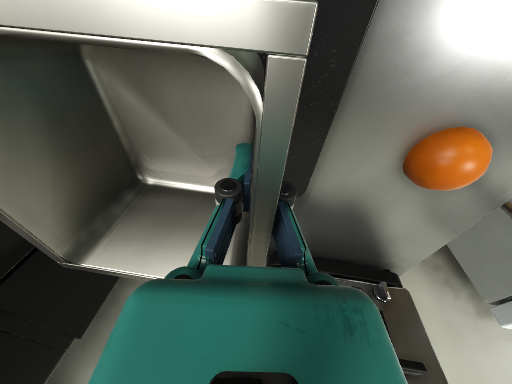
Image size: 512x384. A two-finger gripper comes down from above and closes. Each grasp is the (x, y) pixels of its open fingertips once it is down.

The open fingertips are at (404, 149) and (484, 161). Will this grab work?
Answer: Yes

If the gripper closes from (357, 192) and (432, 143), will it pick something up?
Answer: No

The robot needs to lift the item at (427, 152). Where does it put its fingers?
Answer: [[400, 183], [496, 126]]

